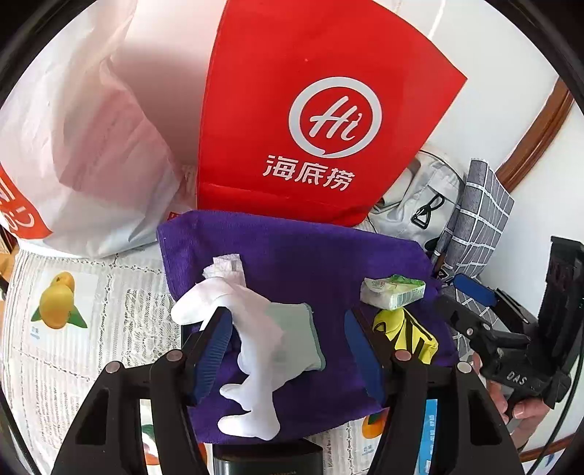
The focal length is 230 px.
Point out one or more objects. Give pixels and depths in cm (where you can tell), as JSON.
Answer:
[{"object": "white plastic bag", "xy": [84, 145]}, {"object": "purple towel", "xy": [310, 255], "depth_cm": 26.8}, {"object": "lace tablecloth", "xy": [73, 346]}, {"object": "red bag", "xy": [310, 109], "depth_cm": 15.7}, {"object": "pale green cloth", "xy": [295, 335], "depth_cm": 19.3}, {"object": "tissue pack", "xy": [392, 294], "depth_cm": 22.1}]

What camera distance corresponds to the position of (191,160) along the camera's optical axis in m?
0.251

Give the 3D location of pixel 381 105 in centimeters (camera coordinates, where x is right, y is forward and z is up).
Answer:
(8.3, 15.4, 13.1)

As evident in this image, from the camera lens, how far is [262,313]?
16.8 cm

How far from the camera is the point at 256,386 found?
0.123 metres

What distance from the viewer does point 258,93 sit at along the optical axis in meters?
0.141

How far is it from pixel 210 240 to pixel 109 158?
0.420 feet

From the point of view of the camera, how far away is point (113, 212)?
0.138 meters

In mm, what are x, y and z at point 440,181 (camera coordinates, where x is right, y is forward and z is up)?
(224, 263, 107)

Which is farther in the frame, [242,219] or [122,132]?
[242,219]

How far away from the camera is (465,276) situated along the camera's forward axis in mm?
188

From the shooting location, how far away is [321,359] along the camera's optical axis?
20.1 centimetres

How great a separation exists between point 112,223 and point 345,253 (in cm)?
26.5

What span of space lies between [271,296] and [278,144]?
0.149 metres

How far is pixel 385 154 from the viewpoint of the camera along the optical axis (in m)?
0.205

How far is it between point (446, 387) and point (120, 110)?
23.7 centimetres

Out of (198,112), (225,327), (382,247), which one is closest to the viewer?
(225,327)

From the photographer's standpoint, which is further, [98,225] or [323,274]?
[323,274]
